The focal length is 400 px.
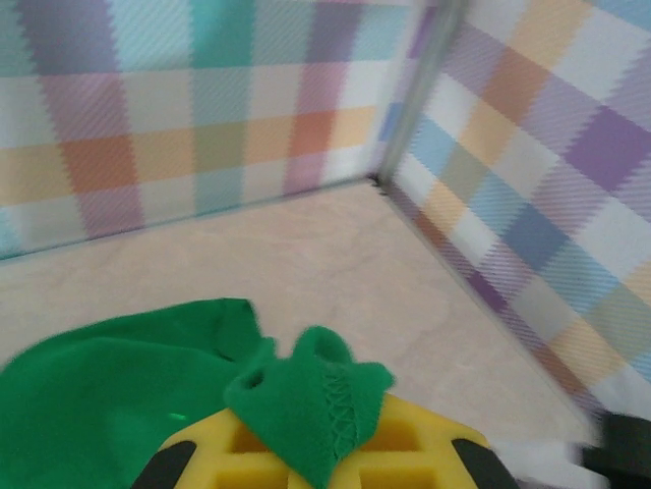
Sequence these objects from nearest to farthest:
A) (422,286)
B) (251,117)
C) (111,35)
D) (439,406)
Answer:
(111,35), (439,406), (251,117), (422,286)

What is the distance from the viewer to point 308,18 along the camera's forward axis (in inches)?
22.07

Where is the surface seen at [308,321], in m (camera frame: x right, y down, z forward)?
(-0.016, 0.113, 0.600)

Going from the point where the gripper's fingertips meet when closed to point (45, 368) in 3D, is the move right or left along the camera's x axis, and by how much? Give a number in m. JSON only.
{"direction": "left", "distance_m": 0.242}

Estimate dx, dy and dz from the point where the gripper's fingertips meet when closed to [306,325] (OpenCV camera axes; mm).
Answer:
(-20, 83, 501)

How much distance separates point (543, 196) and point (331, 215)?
0.362 m

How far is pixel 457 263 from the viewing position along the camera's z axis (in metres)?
0.808

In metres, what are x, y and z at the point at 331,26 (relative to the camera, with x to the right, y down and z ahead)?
(0.017, -0.324, 0.588)

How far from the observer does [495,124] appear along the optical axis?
66.2 cm

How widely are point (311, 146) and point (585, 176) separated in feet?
1.449

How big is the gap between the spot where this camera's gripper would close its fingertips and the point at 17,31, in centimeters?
51.3

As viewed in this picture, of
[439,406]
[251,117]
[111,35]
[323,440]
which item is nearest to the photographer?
[323,440]

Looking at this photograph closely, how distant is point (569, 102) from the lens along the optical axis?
55.8 cm

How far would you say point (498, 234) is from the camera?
2.328 feet

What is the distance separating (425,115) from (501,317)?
0.412 meters

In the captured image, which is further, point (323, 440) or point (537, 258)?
point (537, 258)

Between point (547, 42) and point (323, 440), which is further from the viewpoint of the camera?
point (547, 42)

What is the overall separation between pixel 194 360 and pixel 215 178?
1.234ft

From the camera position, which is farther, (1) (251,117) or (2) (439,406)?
(1) (251,117)

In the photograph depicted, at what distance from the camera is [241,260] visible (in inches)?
25.66

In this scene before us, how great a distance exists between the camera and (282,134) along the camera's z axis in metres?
0.689

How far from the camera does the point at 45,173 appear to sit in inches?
20.68

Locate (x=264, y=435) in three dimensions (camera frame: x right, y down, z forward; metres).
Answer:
(-0.009, 0.033, 0.068)

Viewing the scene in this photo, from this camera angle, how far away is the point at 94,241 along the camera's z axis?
0.624 metres

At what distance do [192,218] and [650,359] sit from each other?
0.730 m

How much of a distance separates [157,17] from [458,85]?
0.497 m

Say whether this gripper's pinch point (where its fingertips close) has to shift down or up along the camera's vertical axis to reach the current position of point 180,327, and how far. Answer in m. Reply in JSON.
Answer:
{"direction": "down", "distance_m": 0.050}
